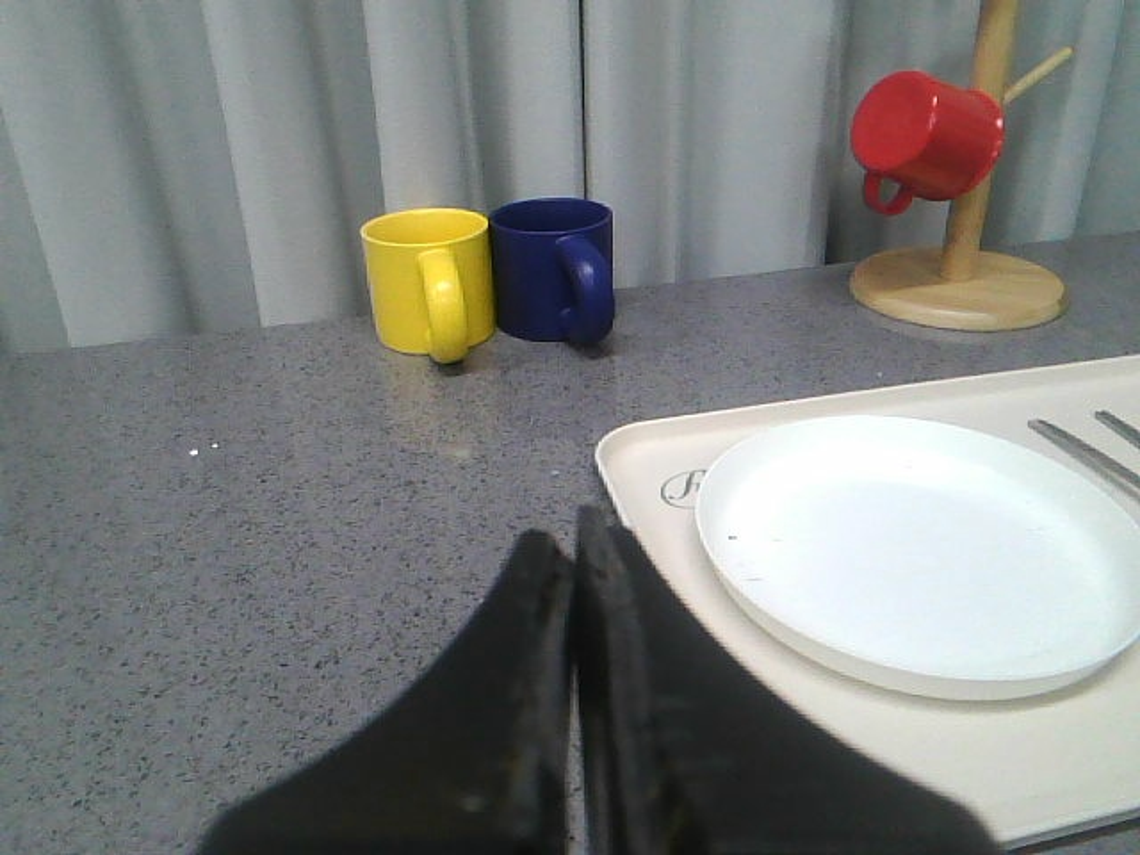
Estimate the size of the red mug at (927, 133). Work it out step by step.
Actual size ≈ 8.6 cm
Edges: (912, 70), (943, 198)
Size in the image = √((943 − 912)² + (198 − 70)²) = 132 px
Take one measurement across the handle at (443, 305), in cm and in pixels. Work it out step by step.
Actual size ≈ 7.4 cm
Edges: (437, 249), (450, 362)
Size in the image = √((450 − 437)² + (362 − 249)²) = 114 px
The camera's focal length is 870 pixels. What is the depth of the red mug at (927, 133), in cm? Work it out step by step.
Distance from the camera = focal length × actual size ÷ size in the image = 870 × 8.6 ÷ 132 = 56.7 cm
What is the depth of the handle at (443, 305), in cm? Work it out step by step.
Distance from the camera = focal length × actual size ÷ size in the image = 870 × 7.4 ÷ 114 = 56.5 cm
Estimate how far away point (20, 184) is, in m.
0.61
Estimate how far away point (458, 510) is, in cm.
44.2
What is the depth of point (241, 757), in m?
0.31
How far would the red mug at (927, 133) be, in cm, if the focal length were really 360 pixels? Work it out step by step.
Distance from the camera = focal length × actual size ÷ size in the image = 360 × 8.6 ÷ 132 = 23.5 cm
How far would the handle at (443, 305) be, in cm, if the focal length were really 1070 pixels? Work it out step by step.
Distance from the camera = focal length × actual size ÷ size in the image = 1070 × 7.4 ÷ 114 = 69.5 cm
